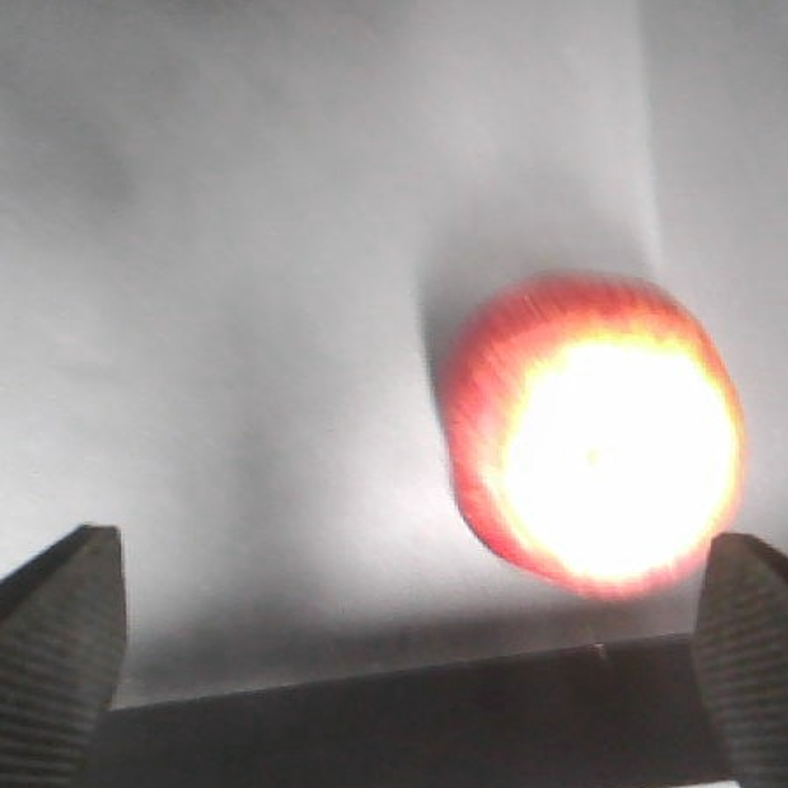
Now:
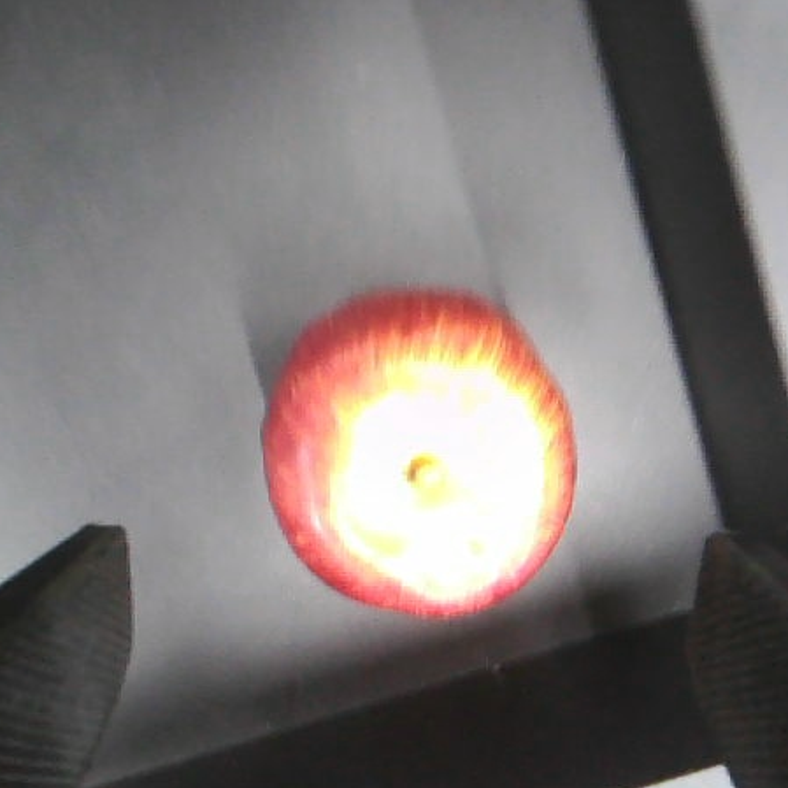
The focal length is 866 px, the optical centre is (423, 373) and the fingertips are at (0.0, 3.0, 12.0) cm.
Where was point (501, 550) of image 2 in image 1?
[664, 541]
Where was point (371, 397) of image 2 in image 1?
[563, 373]
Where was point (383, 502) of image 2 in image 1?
[556, 474]
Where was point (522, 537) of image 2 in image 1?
[689, 533]
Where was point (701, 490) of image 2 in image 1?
out of view
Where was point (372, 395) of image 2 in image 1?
[565, 371]
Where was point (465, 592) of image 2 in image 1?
[622, 574]
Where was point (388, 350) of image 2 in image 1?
[587, 328]
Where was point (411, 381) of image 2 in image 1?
[606, 362]
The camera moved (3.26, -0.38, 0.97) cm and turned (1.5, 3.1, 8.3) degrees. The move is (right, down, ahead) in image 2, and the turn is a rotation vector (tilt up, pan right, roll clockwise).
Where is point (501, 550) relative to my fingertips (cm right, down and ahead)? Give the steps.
Same point in image 1: (664, 541)
Lens distortion: small
With the camera's turn undone = (664, 541) rotated by (-1.5, -3.1, -8.3) degrees = (638, 529)
Parallax in x = 638 - 501 = 137 px
Pixels from centre = 638 - 423 = 215 px
Depth = (focal length * move right - pixels from centre * move ahead) / parallax = (866 * 3.26 - 215 * 0.97) / 137 = (2823.16 - 208.55) / 137 = 2614.61 / 137 = 19.1 cm
Right of the camera = (x - centre x) * depth / focal length = (501 - 423) * 19.1 / 866 = 1.7 cm
Down from the camera = (y - centre y) * depth / focal length = (550 - 373) * 19.1 / 866 = 3.9 cm
From the fingertips = (right, down, depth) - fingertips = (1.7, 3.9, 19.1) - (0.0, 3.0, 12.0) = (1.7, 0.9, 7.1) cm
Would closing now pinch that exact spot? no
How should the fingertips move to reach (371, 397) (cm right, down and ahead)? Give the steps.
Same point in image 1: (563, 373)
Lens distortion: small
With the camera's turn undone = (563, 373) rotated by (-1.5, -3.1, -8.3) degrees = (516, 379)
Parallax in x = 516 - 371 = 145 px
Pixels from centre = 516 - 423 = 93 px
Depth = (focal length * move right - pixels from centre * move ahead) / parallax = (866 * 3.26 - 93 * 0.97) / 145 = (2823.16 - 90.21) / 145 = 2732.95 / 145 = 18.8 cm
Right of the camera = (x - centre x) * depth / focal length = (371 - 423) * 18.8 / 866 = -1.1 cm
Down from the camera = (y - centre y) * depth / focal length = (397 - 373) * 18.8 / 866 = 0.5 cm
From the fingertips = (right, down, depth) - fingertips = (-1.1, 0.5, 18.8) - (0.0, 3.0, 12.0) = (-1.1, -2.5, 6.8) cm
Would closing now pinch that exact spot? no
